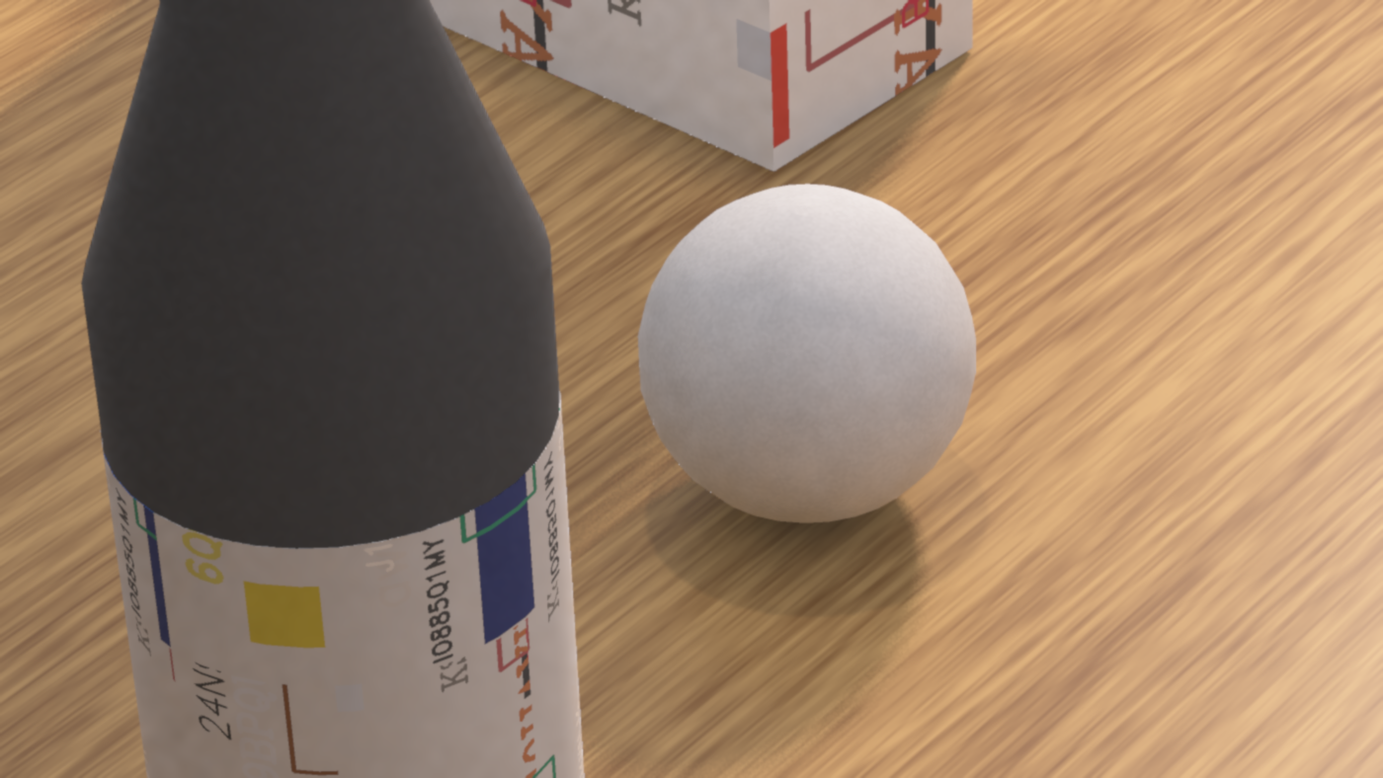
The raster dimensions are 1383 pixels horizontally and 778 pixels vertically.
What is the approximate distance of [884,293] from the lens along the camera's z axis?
0.712m

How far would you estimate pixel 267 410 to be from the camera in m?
0.537

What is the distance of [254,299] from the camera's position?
21.00 inches

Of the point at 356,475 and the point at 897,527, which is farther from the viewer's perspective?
the point at 897,527

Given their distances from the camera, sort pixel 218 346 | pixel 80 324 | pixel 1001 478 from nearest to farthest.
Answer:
pixel 218 346 → pixel 1001 478 → pixel 80 324

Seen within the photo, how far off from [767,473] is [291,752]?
0.165 meters

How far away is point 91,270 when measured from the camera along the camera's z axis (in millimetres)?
554

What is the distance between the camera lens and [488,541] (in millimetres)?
559

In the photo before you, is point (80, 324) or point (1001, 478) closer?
point (1001, 478)

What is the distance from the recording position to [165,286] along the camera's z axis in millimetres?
538

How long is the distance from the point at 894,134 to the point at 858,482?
0.475 ft

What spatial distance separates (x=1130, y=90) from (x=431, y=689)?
33.1 centimetres

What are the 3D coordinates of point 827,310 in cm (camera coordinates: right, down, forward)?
(2.2, -1.3, 70.8)

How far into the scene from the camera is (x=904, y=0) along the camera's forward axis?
33.41 inches

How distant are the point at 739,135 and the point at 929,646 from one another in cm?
15.6

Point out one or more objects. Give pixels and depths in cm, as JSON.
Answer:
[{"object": "ball", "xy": [806, 353], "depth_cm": 70.7}]

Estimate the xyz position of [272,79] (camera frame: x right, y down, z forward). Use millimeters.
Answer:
(-50, -37, 526)

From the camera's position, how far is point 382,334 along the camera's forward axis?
21.10 inches
